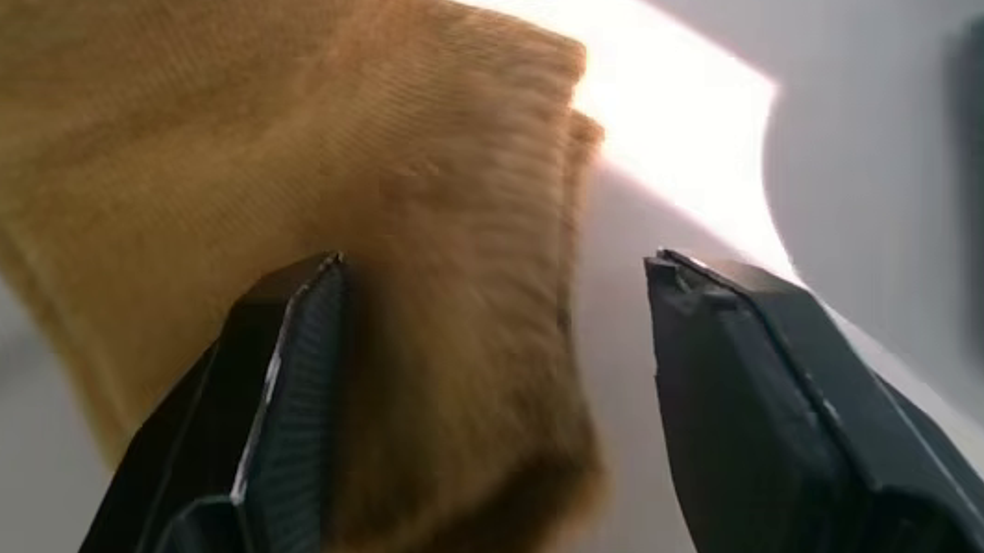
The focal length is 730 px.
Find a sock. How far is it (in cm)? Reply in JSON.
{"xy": [145, 28], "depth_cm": 9.2}
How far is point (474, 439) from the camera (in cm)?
8.4
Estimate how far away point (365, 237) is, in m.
0.099
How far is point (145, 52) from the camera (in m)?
0.093
